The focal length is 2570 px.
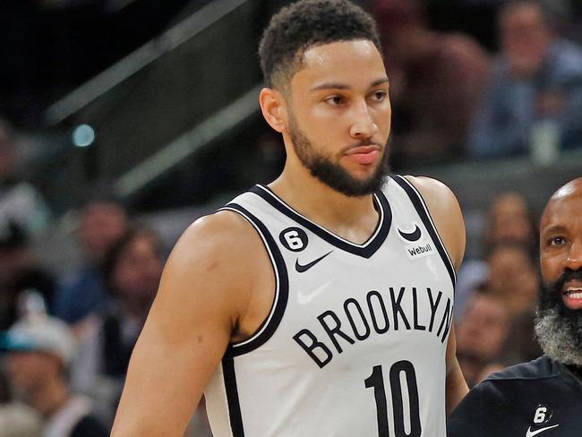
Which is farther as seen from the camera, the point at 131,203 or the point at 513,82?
the point at 131,203

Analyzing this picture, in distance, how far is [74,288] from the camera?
1531cm

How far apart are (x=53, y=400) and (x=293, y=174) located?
5746 millimetres

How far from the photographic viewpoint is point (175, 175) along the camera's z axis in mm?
17484

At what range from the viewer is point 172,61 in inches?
697

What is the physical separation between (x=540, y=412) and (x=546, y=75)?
7.85 metres

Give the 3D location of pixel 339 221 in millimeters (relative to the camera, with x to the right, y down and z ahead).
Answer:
(122, 8, 6437)

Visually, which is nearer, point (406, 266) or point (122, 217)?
point (406, 266)

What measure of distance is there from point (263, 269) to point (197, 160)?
1114 cm

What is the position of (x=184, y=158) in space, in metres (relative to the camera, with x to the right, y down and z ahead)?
(-0.72, -0.41, 17.34)

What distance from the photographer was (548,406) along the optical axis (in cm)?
656

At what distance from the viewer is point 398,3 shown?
1551cm

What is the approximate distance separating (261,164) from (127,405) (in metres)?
10.3

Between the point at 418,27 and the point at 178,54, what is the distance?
258 centimetres

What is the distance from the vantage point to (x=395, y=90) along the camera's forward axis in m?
15.4

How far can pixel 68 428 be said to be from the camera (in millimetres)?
11523

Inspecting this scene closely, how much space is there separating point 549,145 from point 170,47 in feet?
13.4

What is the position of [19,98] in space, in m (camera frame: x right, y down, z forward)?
(-2.09, -0.92, 19.78)

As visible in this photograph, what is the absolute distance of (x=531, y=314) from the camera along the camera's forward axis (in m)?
11.2

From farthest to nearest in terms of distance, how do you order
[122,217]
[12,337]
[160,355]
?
1. [122,217]
2. [12,337]
3. [160,355]

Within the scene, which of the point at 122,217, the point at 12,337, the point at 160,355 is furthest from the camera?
the point at 122,217

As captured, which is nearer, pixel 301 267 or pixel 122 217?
pixel 301 267

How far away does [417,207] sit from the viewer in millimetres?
6770
